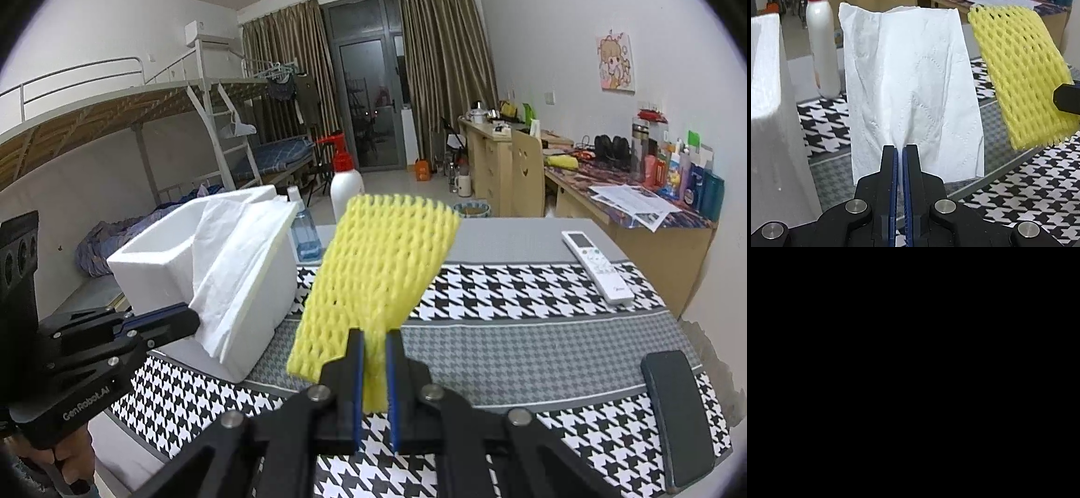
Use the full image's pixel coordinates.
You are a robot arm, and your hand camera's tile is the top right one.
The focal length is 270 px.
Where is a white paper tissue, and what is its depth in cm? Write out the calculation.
Position in the image: (912, 85)
Edge pixels: (846, 98), (974, 88)
Apparent size = √((974 - 846)² + (98 - 88)²) = 128 px
Real size ≈ 7.0 cm
Depth = focal length · real size / apparent size = 270 · 7.0 / 128 = 14.8 cm
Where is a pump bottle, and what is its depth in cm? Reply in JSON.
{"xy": [820, 45], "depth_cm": 35.3}
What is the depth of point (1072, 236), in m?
0.19
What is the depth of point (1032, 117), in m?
0.16
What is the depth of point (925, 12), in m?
0.16
